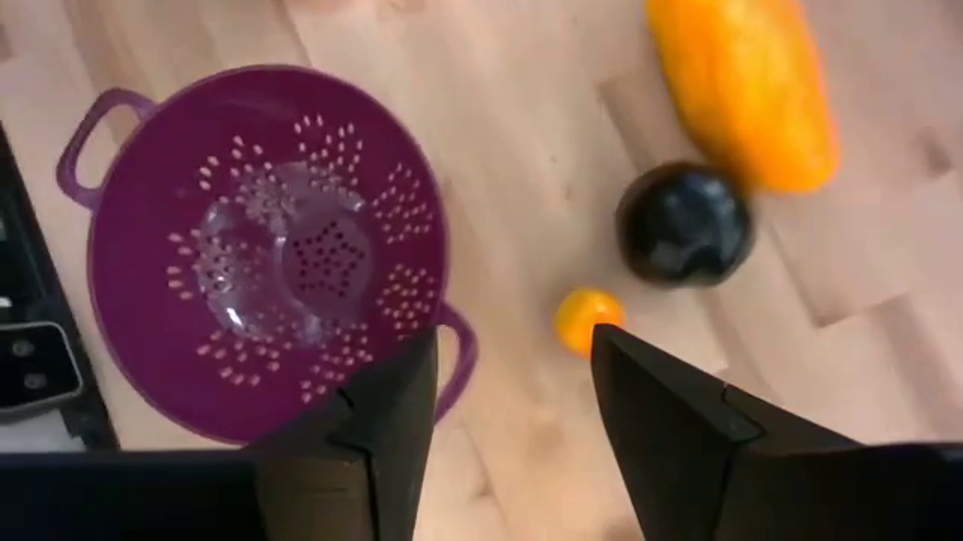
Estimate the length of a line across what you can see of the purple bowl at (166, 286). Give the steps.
Physical span ≈ 14.7 cm
Edges: (89, 285), (445, 225)
Apparent span = √((445 - 89)² + (285 - 225)²) = 361 px
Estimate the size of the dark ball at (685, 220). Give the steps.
Physical span ≈ 5.2 cm
Edges: (685, 161), (685, 284)
Apparent span = 284 - 161 = 123 px
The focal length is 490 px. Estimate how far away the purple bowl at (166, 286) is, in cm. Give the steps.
Depth = focal length × physical span / apparent span = 490 × 14.7 / 361 = 20.0 cm
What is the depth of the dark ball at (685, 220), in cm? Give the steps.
Depth = focal length × physical span / apparent span = 490 × 5.2 / 123 = 20.7 cm
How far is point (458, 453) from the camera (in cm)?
25.0
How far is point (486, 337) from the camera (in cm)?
25.0
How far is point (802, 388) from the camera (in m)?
0.231
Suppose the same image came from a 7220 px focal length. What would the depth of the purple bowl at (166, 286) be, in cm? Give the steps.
Depth = focal length × physical span / apparent span = 7220 × 14.7 / 361 = 294.0 cm
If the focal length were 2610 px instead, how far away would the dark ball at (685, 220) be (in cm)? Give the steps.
Depth = focal length × physical span / apparent span = 2610 × 5.2 / 123 = 110.3 cm
